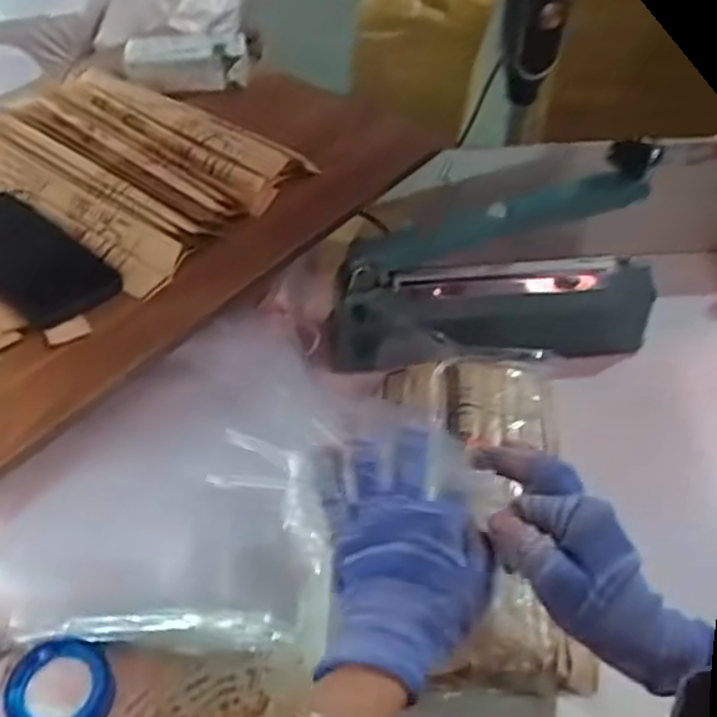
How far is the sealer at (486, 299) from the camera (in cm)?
70.8
